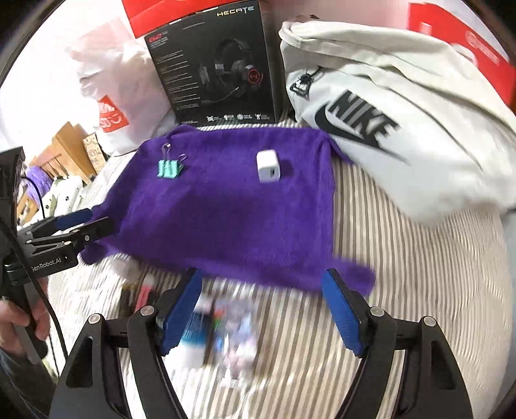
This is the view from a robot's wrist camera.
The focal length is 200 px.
Prompt: Which way should the grey Nike bag at <412, 112> slide to reach the farther side edge of the photo, left or right?
a: right b: left
Response: b

Prompt: If the grey Nike bag at <412, 112> were dragged vertically to the bottom of the photo, would the bottom-right quarter contain it?
a: no b: yes
Response: b

